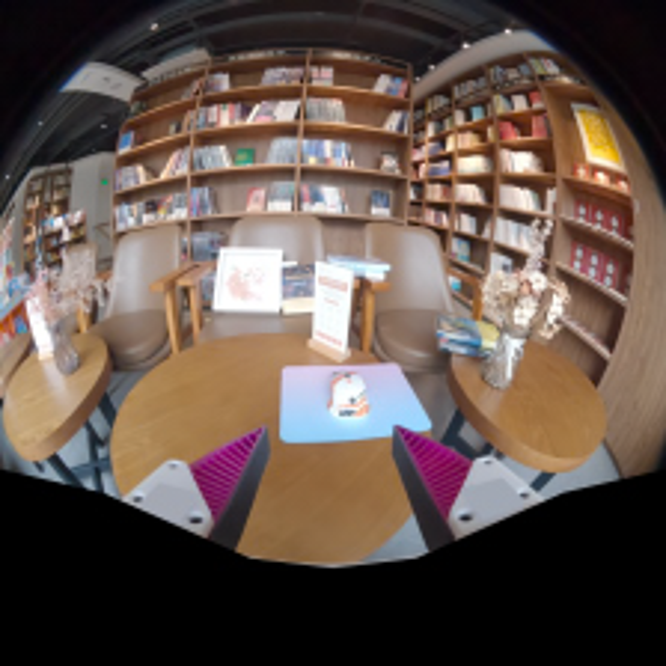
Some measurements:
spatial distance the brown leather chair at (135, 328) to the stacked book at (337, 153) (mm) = 1726
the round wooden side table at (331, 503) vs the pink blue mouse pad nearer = round wooden side table
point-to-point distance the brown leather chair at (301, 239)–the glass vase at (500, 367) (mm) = 946
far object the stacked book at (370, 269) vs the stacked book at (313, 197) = stacked book at (313, 197)
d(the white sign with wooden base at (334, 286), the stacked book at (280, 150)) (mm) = 1634
